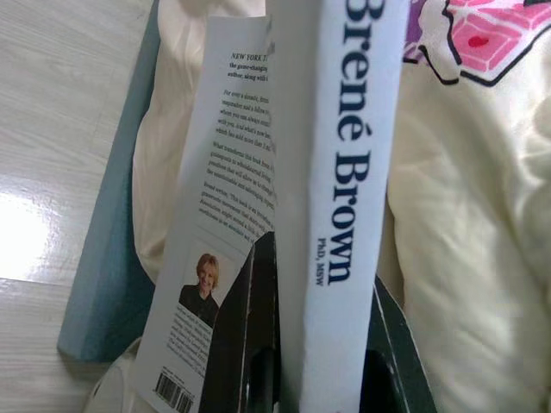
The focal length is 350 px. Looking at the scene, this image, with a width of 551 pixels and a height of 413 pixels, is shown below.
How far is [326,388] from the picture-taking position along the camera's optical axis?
0.201ft

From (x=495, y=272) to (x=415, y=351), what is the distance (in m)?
0.153

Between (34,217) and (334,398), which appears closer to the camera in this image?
(334,398)

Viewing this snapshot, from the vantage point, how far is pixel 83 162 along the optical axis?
521mm

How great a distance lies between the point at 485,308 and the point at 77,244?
508 millimetres

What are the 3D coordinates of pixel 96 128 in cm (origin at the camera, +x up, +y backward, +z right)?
(12.0, -53.6, -27.6)

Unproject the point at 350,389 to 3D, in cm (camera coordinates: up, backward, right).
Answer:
(-3.3, -6.2, 1.3)

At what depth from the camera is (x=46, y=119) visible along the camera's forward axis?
506 millimetres

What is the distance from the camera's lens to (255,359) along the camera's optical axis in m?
0.063

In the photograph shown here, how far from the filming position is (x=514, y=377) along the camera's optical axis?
0.596 feet

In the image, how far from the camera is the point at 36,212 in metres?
0.486

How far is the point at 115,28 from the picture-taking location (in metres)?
0.602

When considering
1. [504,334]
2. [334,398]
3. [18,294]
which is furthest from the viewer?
[18,294]

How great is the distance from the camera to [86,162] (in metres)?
0.523

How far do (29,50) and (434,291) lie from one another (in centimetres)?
62.0

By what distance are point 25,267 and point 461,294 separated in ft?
1.733

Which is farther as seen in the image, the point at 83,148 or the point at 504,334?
the point at 83,148

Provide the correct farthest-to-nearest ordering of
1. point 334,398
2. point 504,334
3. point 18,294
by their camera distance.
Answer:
point 18,294, point 504,334, point 334,398

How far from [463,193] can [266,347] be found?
0.176m

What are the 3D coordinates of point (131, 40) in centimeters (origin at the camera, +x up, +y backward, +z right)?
(29.4, -61.3, -25.4)

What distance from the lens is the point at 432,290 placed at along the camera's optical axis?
0.604 feet

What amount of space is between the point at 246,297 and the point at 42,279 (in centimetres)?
52.3

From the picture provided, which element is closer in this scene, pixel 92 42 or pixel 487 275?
pixel 487 275
